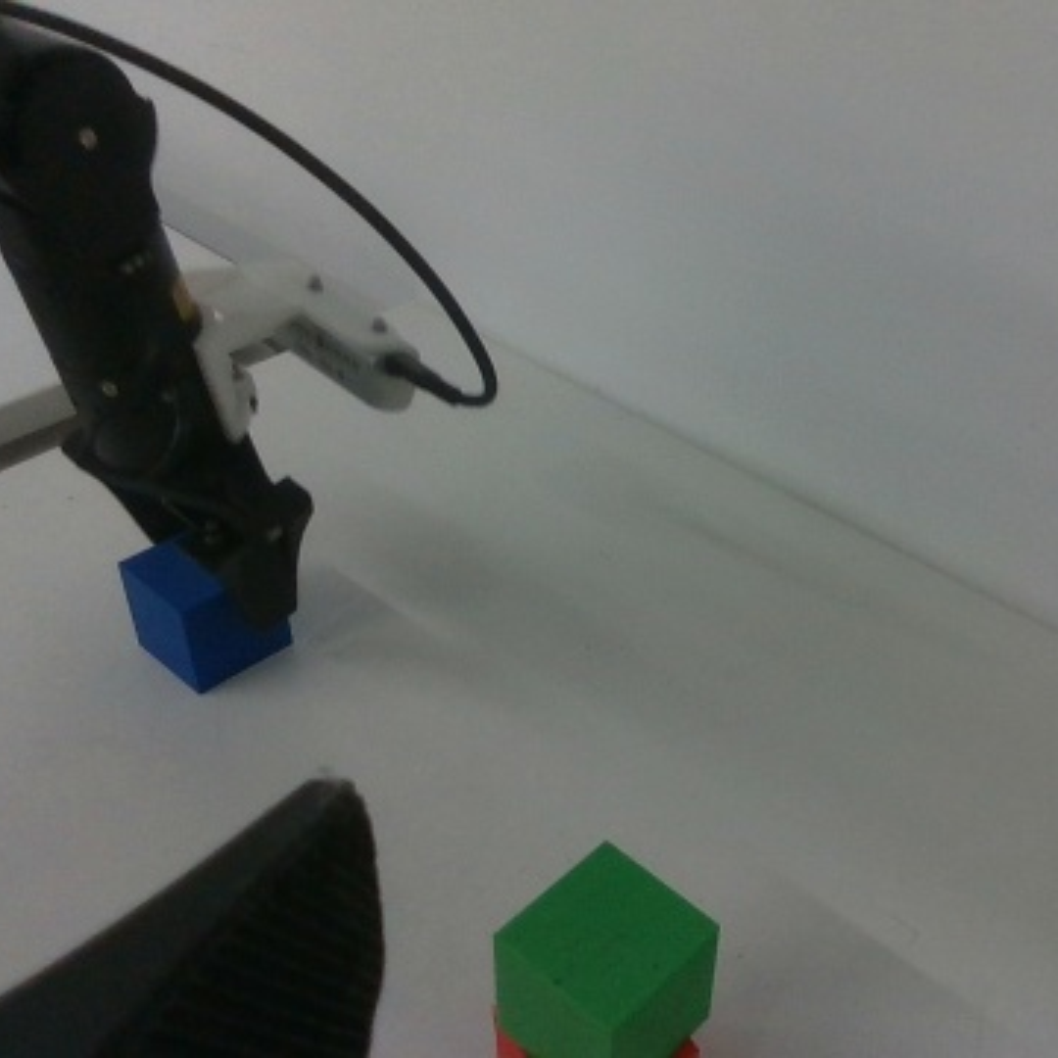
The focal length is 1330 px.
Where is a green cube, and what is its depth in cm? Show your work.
Location: (606, 947)
Endpoints: (495, 950), (715, 950)
Apparent size = 715 - 495 = 220 px
Physical size ≈ 6.7 cm
Distance = focal length * physical size / apparent size = 1330 * 6.7 / 220 = 40.5 cm
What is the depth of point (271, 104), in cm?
92.3
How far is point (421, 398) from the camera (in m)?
0.791
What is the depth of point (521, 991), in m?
0.409
